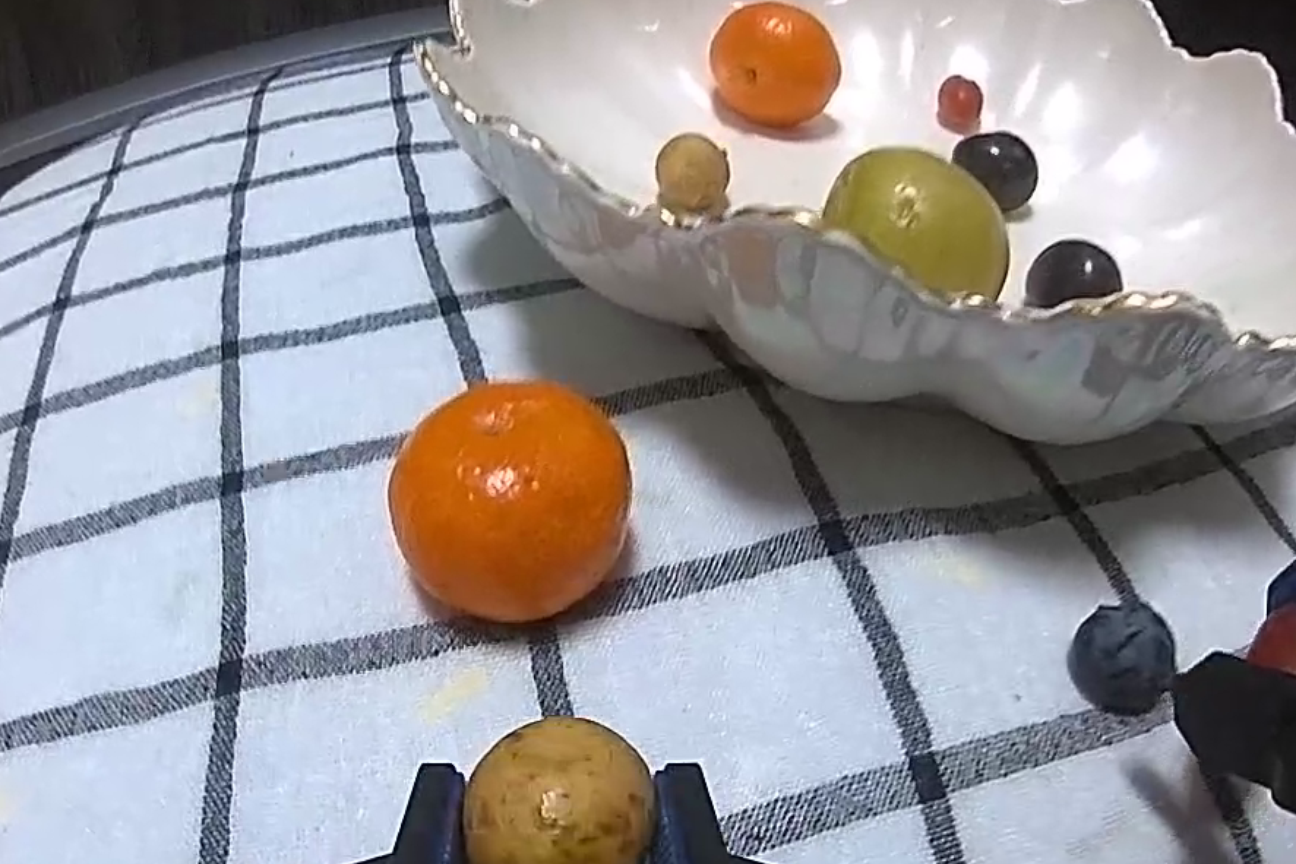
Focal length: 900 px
For my lab report, what is the width of the mandarin @ (514,483), in cm? Tell me briefly.
Answer:
About 4.2 cm.
Say how far the scalloped bowl @ (1254,265) is from the mandarin @ (514,483). (in cm) Tell me briefly.
Answer:
Roughly 24.3 cm in a straight line.
Estimate the distance from the camera to the mandarin @ (514,483). (in cm) Answer in a sentence.
Answer:
The camera is 14.9 cm from the mandarin @ (514,483).
What's the range from the camera to the checked cloth @ (92,661), in cm? Answer in a sentence.
Answer:
The checked cloth @ (92,661) sits about 16.5 cm away.
Checking: how far is the scalloped bowl @ (1254,265) from my camera right now, in cm? Answer in a sentence.
Answer:
I'd say 20.4 cm.
